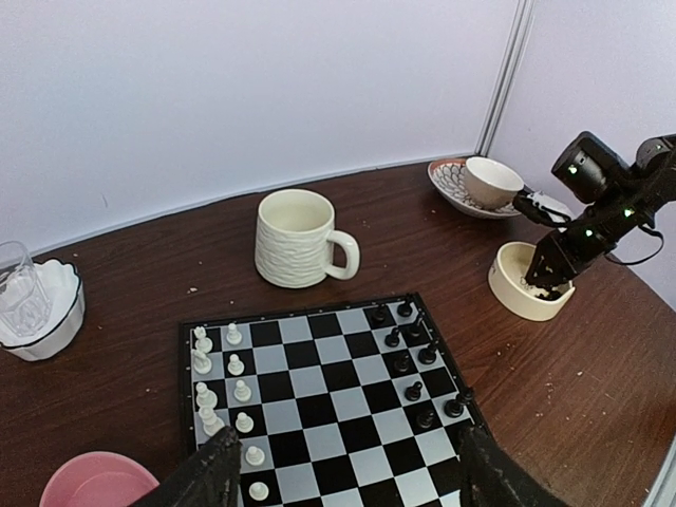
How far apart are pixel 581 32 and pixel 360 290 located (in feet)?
2.44

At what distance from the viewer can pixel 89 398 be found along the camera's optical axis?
28.1 cm

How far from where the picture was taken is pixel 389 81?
618 millimetres

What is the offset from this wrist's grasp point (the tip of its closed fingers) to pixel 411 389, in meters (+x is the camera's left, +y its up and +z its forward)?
(-0.061, -0.068, 0.232)

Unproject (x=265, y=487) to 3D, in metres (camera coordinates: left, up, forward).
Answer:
(0.066, -0.180, 0.243)

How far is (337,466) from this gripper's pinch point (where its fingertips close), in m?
0.21

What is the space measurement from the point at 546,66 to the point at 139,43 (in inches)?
32.40

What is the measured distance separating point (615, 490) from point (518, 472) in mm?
385

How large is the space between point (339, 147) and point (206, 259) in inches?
13.66

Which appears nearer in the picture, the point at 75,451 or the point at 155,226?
the point at 75,451

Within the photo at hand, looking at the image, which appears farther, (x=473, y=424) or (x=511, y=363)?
(x=511, y=363)

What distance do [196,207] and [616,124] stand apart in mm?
841

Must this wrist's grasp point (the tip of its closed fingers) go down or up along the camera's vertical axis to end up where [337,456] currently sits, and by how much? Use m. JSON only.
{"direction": "down", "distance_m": 0.113}

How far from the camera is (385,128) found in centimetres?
68.8

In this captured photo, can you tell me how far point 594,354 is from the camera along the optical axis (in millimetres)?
408

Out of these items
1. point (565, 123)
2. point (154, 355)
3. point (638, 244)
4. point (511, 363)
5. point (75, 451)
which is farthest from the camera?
point (565, 123)

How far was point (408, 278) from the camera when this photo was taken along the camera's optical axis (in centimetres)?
47.5

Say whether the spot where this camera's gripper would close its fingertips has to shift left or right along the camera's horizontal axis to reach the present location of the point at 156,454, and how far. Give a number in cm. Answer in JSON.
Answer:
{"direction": "left", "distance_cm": 17.4}

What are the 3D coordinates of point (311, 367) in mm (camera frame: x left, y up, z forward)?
(36, -102, 339)

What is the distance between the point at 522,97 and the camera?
75.0cm

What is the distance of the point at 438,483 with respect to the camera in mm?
264

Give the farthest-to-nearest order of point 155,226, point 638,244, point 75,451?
1. point 638,244
2. point 155,226
3. point 75,451

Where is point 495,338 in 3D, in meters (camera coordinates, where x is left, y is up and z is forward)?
(-0.186, -0.094, 0.413)

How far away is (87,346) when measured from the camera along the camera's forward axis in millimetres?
323

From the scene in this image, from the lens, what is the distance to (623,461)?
0.29m

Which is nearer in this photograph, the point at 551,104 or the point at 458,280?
the point at 458,280

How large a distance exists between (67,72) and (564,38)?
3.081ft
